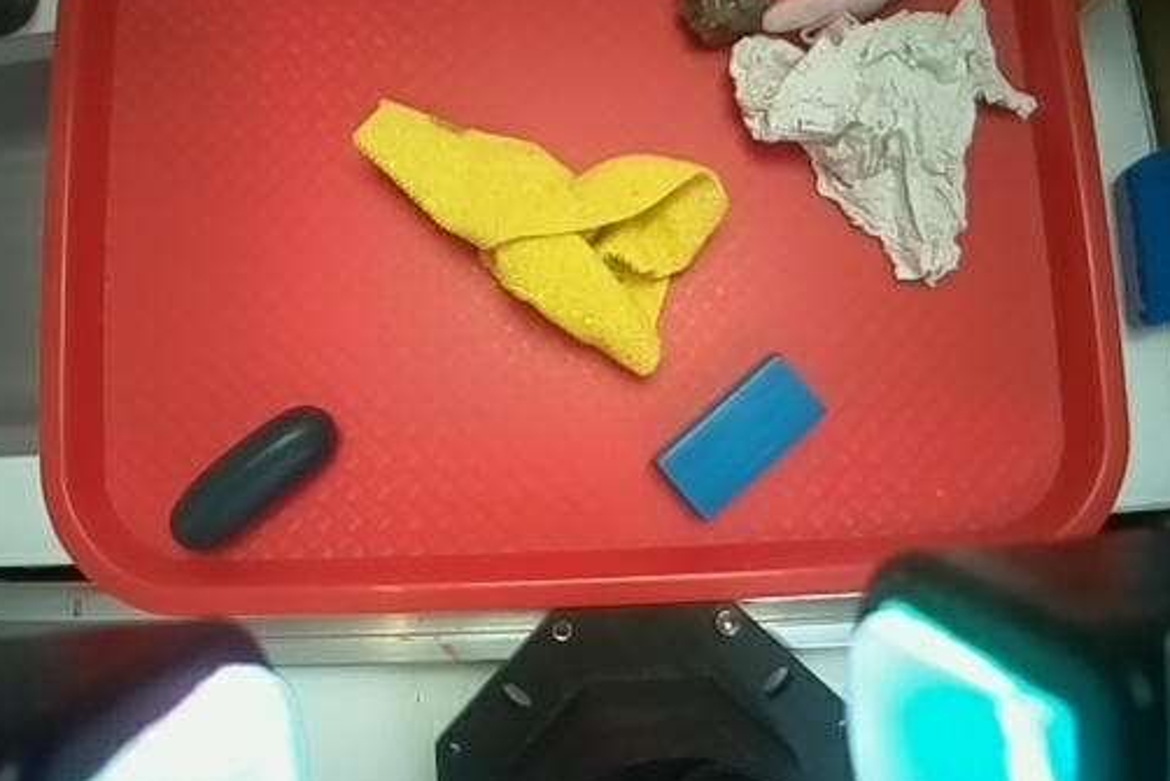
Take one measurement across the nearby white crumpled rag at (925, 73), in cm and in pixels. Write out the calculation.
Physical size ≈ 9.6 cm
Opposite edges: (818, 185), (984, 14)
Size in pixels = √((984 - 818)² + (185 - 14)²) = 238 px
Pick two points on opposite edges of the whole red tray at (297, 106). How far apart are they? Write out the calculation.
Physical size ≈ 41.0 cm
Opposite edges: (46, 241), (1103, 202)
Size in pixels = √((1103 - 46)² + (241 - 202)²) = 1058 px
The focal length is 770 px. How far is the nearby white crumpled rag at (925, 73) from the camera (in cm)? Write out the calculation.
Distance from the camera = focal length × physical size / size in pixels = 770 × 9.6 / 238 = 31.1 cm
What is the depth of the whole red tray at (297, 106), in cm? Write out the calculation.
Distance from the camera = focal length × physical size / size in pixels = 770 × 41.0 / 1058 = 29.8 cm
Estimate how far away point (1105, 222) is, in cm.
29.1
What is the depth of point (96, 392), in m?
0.291
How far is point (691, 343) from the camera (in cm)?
29.6
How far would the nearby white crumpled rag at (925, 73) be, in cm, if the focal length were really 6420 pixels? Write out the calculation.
Distance from the camera = focal length × physical size / size in pixels = 6420 × 9.6 / 238 = 259.0 cm
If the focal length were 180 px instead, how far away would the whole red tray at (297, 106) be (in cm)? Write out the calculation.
Distance from the camera = focal length × physical size / size in pixels = 180 × 41.0 / 1058 = 7.0 cm
